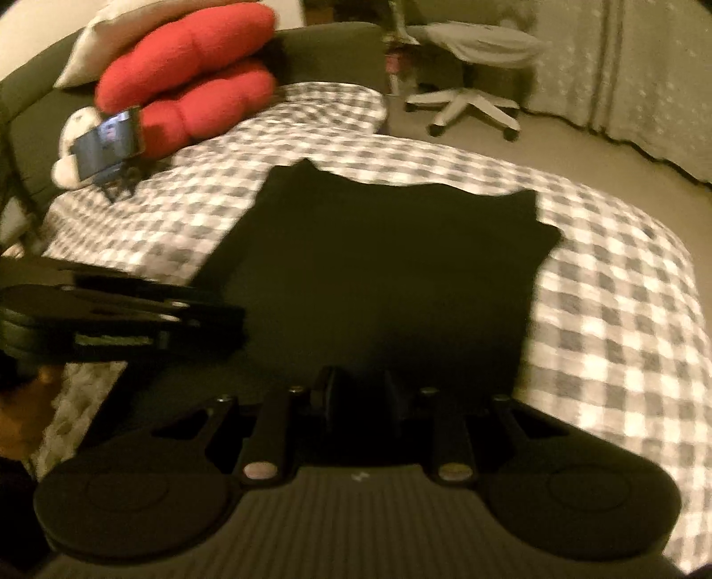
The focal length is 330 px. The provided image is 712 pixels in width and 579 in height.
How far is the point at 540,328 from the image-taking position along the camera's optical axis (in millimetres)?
179

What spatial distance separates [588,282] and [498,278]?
7.9cm

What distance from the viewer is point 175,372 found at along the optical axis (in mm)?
180

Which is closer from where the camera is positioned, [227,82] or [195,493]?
[195,493]

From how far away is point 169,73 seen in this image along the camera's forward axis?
37.5 cm

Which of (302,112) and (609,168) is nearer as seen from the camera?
(302,112)

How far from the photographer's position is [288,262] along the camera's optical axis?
9.02 inches

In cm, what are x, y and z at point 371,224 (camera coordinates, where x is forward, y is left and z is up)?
(24.2, -1.0, 5.2)

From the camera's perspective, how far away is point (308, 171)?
10.99 inches

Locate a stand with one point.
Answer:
[119, 180]

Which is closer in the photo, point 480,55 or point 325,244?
point 325,244

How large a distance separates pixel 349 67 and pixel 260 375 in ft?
1.974

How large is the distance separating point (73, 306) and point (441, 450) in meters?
0.136

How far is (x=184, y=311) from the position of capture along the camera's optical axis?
15.6cm

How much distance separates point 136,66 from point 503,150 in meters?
1.224

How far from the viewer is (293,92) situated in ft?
1.904

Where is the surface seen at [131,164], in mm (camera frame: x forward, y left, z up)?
(390, 346, 200)

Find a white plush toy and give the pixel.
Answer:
(66, 169)

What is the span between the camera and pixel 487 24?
3.462ft

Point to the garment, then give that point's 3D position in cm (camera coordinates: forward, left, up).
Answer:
(378, 258), at (22.0, -1.4, 2.4)
